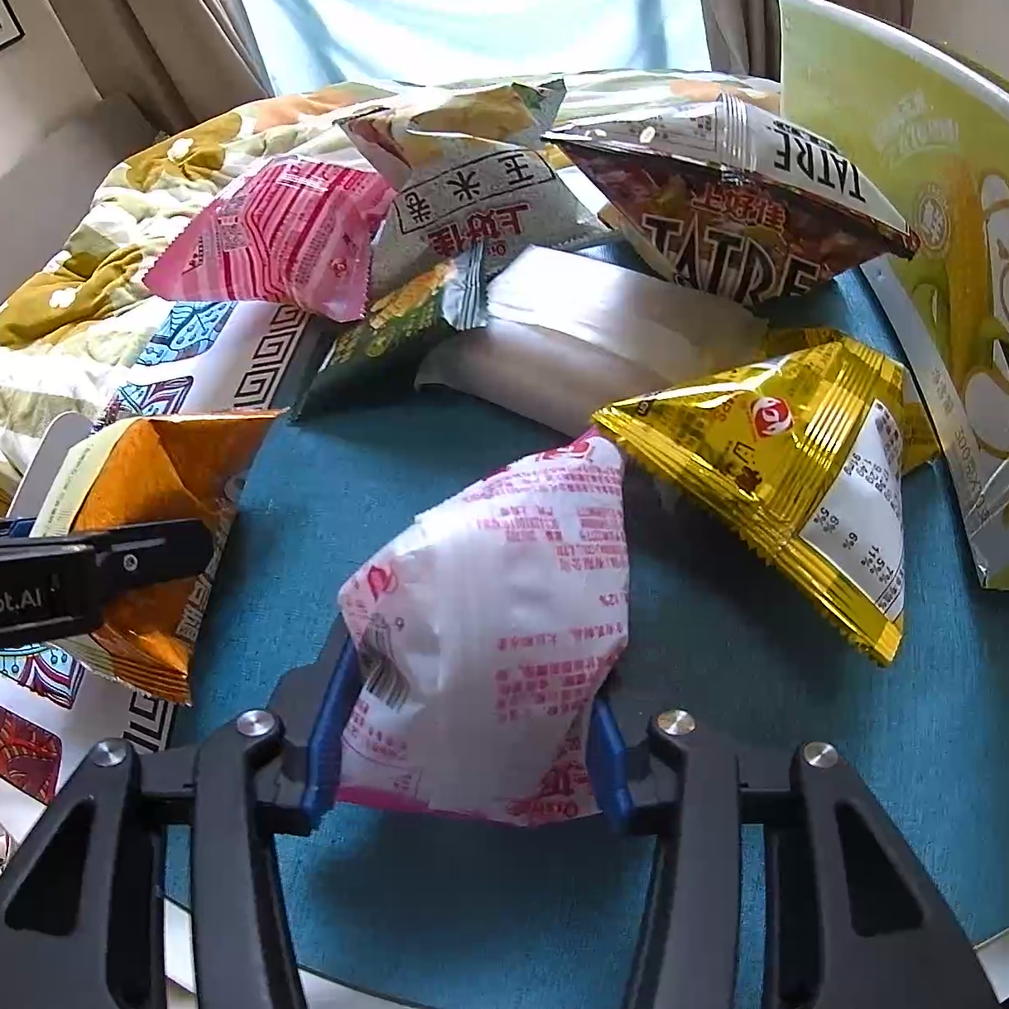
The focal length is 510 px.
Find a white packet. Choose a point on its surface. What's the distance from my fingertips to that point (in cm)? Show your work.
Where the fingertips would meet: at (463, 636), depth ≈ 12.9 cm
White packet: at (489, 622), depth ≈ 8.5 cm
Forward = object depth − fingertip depth = 8.5 − 12.9 = -4.4 cm
Right of the fingertips ≈ 0.4 cm
Down from the fingertips ≈ -1.5 cm
Total distance = √(forward² + right² + down²) = √((-4.4)² + 0.4² + (-1.5)²) = 4.7 cm
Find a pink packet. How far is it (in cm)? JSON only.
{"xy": [291, 229], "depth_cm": 19.5}
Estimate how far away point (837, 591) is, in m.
0.08
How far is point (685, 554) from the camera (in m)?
0.14
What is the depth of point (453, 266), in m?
0.18
